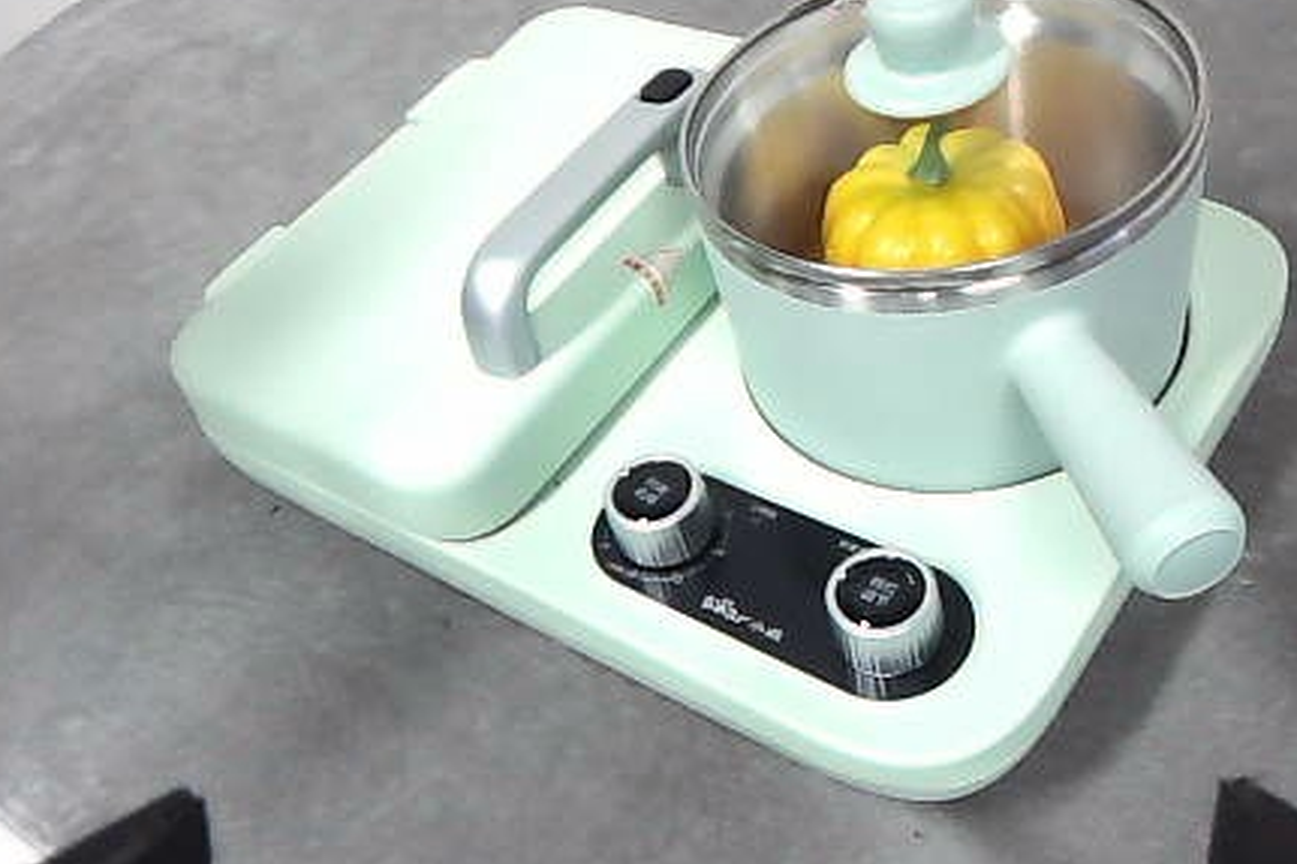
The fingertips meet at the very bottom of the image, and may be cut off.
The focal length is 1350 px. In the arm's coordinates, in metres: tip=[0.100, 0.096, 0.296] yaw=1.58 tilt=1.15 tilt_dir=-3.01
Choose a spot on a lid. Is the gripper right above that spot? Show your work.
Lid: pixel (955, 88)
Where the gripper would land: below the image
Error right in the image ≈ 0.045 m
Error up in the image ≈ 0.287 m
Image right, in the arm's axes = (cos(yaw), sin(yaw)) = (cos(1.58), sin(1.58)) = (-0.009, 1.000)
Image up, in the arm's axes = (-sin(yaw), cos(yaw)) = (-1.000, -0.009)
Move = error right × image right + error up × image up = 0.045 × (-0.009, 1.000) + 0.287 × (-1.000, -0.009) = (-0.287, 0.042) m
New position = tip + move = (0.100, 0.096) + (-0.287, 0.042) = (-0.187, 0.138) m
Distance to move = √((-0.287)² + 0.042²) = 0.290 m
Lined up (within 0.02 m)? 0.290 ≥ 0.02, so no
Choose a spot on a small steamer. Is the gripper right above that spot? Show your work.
Small steamer: pixel (925, 374)
Where the gripper would land: below the image
Error right in the image ≈ 0.023 m
Error up in the image ≈ 0.236 m
Image right, in the arm's axes = (cos(yaw), sin(yaw)) = (cos(1.58), sin(1.58)) = (-0.009, 1.000)
Image up, in the arm's axes = (-sin(yaw), cos(yaw)) = (-1.000, -0.009)
Move = error right × image right + error up × image up = 0.023 × (-0.009, 1.000) + 0.236 × (-1.000, -0.009) = (-0.236, 0.021) m
New position = tip + move = (0.100, 0.096) + (-0.236, 0.021) = (-0.136, 0.117) m
Distance to move = √((-0.236)² + 0.021²) = 0.237 m
Lined up (within 0.02 m)? 0.237 ≥ 0.02, so no
